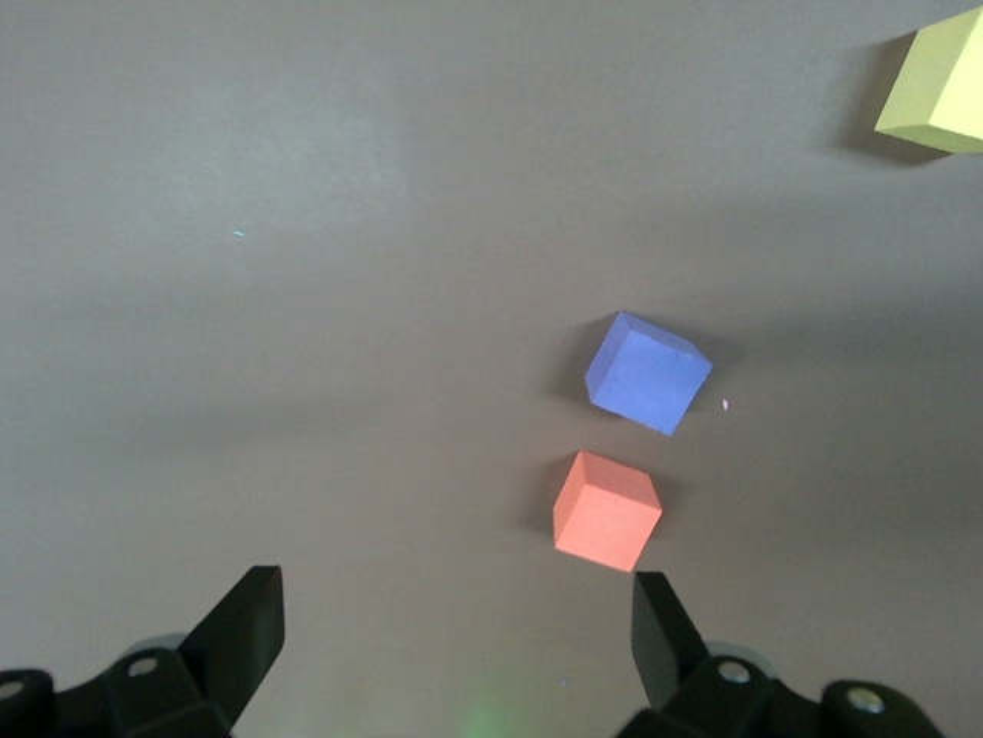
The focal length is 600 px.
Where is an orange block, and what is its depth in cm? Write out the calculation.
Pixel: (608, 508)
Edge pixels: (589, 558), (624, 466)
Size in the image = sqrt((624 - 589)^2 + (558 - 466)^2) = 98 px
Real size: about 7.9 cm
Depth = focal length * real size / size in the image = 600 * 7.9 / 98 = 48.4 cm
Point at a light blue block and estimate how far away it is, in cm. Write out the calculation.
Pixel: (647, 372)
Edge pixels: (598, 351), (691, 398)
Size in the image = sqrt((691 - 598)^2 + (398 - 351)^2) = 104 px
Real size: about 7.5 cm
Depth = focal length * real size / size in the image = 600 * 7.5 / 104 = 43.3 cm
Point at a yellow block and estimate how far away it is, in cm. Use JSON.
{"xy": [933, 108], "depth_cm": 34.8}
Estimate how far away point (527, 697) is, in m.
0.584
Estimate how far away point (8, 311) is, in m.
0.486
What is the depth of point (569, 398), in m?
0.482
